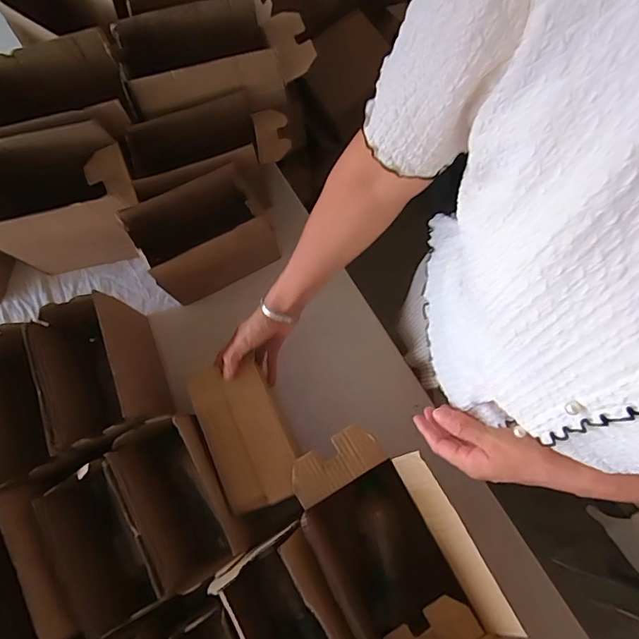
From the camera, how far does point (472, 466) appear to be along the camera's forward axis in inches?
17.40

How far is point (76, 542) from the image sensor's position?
0.613 metres

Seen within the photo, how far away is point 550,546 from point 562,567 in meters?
0.062

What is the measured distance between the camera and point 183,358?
2.573ft

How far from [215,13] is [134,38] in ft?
0.445

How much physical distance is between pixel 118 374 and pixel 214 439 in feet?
0.550

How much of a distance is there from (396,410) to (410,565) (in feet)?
0.747

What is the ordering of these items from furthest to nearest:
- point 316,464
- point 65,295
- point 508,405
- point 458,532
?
point 65,295 > point 316,464 > point 458,532 > point 508,405

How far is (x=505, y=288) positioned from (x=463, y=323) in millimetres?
160

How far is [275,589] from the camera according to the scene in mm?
678

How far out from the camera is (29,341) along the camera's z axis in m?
0.621

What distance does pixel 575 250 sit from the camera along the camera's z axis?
9.39 inches

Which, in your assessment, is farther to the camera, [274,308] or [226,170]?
[226,170]

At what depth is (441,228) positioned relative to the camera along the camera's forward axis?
19.52 inches

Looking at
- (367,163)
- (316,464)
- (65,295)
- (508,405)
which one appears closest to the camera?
(508,405)

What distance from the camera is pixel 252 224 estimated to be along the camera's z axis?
663 millimetres

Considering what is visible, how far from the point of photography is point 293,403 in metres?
0.726

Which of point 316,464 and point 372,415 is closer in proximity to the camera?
point 316,464

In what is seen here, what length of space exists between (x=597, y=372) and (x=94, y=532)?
65.7 centimetres

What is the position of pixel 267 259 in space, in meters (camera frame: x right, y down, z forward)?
(-0.092, -0.107, 0.807)

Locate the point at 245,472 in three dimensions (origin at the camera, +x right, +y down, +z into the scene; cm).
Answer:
(-10.9, 22.5, 66.7)

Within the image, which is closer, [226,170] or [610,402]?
[610,402]

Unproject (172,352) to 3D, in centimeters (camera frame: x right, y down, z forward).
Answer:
(-25.5, 5.7, 78.7)
